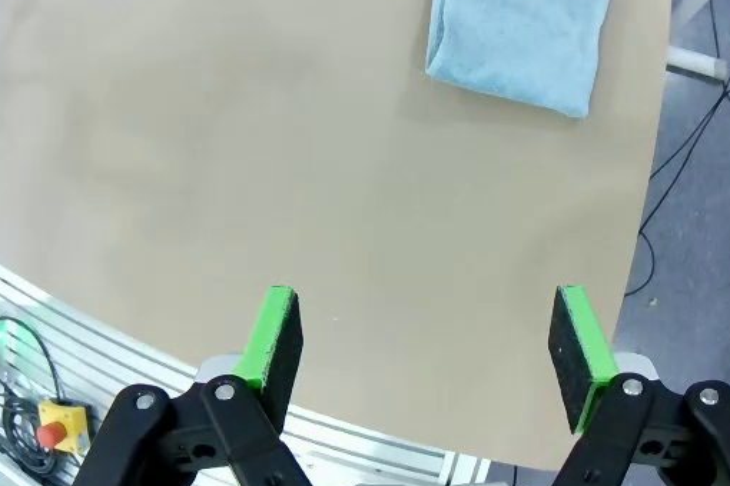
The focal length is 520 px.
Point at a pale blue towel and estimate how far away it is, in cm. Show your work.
Location: (520, 3)
Edge pixels: (432, 3), (598, 36)
Size in pixels = √((598 - 432)² + (36 - 3)²) = 169 px
Physical size ≈ 17.3 cm
Distance from the camera = focal length × physical size / size in pixels = 520 × 17.3 / 169 = 53.2 cm
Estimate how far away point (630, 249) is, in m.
0.479
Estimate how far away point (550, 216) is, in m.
0.492
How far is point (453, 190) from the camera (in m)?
0.506
